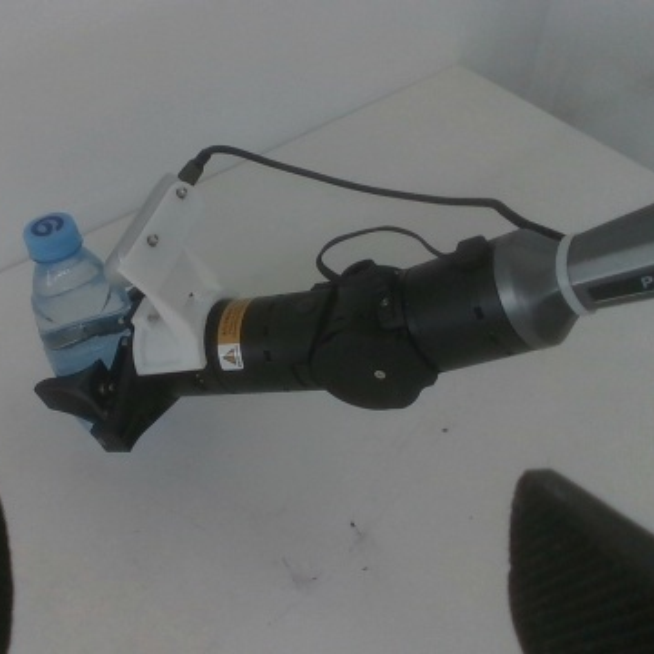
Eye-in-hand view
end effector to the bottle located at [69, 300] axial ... 332 mm
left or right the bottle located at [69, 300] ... left
